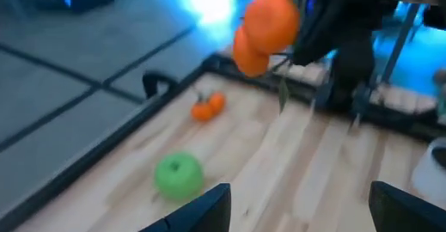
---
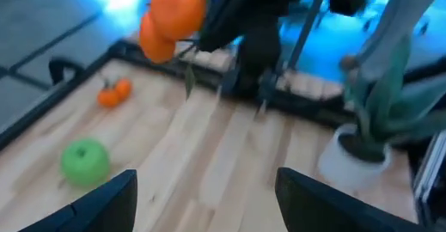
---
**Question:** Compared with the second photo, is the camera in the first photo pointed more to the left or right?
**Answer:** left

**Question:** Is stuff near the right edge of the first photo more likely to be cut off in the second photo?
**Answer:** no

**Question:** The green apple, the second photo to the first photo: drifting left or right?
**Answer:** right

